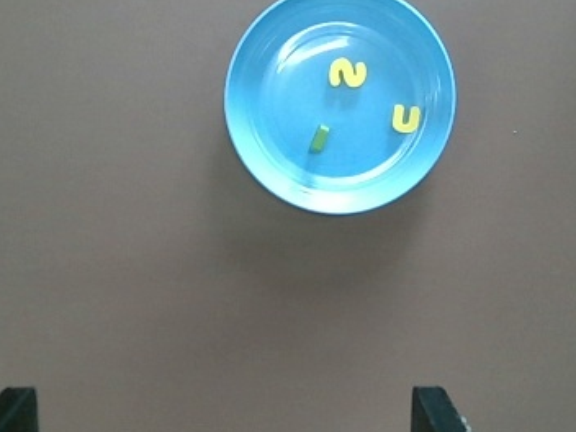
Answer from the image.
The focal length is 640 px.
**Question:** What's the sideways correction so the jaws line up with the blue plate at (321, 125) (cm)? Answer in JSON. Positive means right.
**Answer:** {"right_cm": 5.7}

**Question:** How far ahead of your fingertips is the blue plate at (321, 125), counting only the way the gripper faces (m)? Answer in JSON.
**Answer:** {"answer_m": 0.401}

